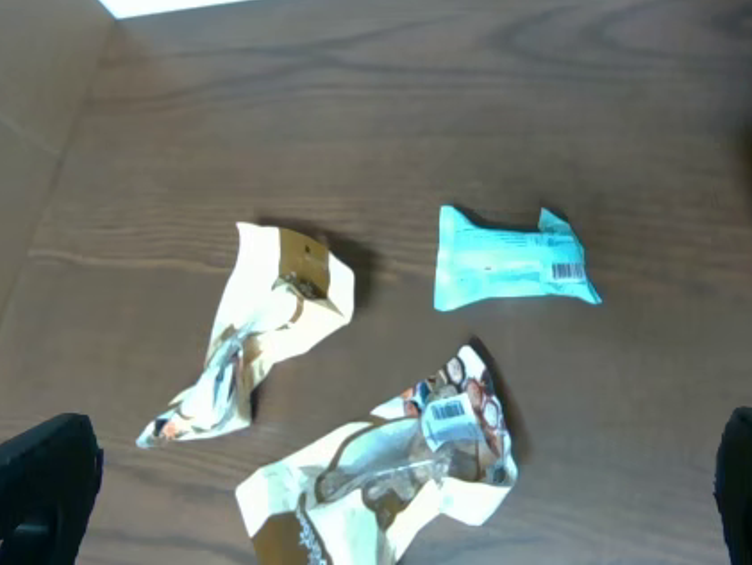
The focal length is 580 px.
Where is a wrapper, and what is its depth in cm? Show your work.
Position in the image: (286, 299)
Edge pixels: (218, 435), (309, 239)
Apparent span = sqrt((309 - 218)**2 + (435 - 239)**2) = 216 px
Actual span ~ 17.8 cm
Distance = focal length * actual span / apparent span = 580 * 17.8 / 216 = 47.8 cm
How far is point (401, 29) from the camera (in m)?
0.616
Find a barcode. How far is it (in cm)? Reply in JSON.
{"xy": [565, 270], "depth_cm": 42.6}
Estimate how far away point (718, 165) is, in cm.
45.6
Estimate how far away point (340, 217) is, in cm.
54.9
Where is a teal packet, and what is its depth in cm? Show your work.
Position in the image: (493, 261)
Edge pixels: (438, 258), (583, 258)
Apparent span = 583 - 438 = 145 px
Actual span ~ 11.0 cm
Distance = focal length * actual span / apparent span = 580 * 11.0 / 145 = 44.0 cm
